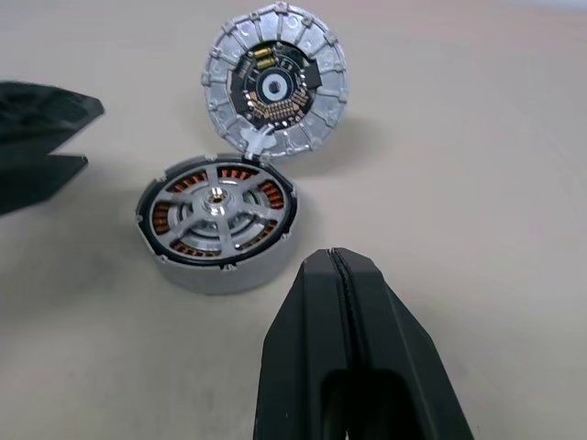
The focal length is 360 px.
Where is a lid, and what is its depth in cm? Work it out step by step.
Location: (276, 82)
Opposite edges: (206, 99), (345, 62)
Apparent span = √((345 − 206)² + (99 − 62)²) = 144 px
Actual span ≈ 8.9 cm
Depth = focal length × actual span / apparent span = 360 × 8.9 / 144 = 22.2 cm
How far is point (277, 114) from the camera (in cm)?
22.8
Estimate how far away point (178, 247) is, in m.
0.19
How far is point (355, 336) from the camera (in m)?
0.07
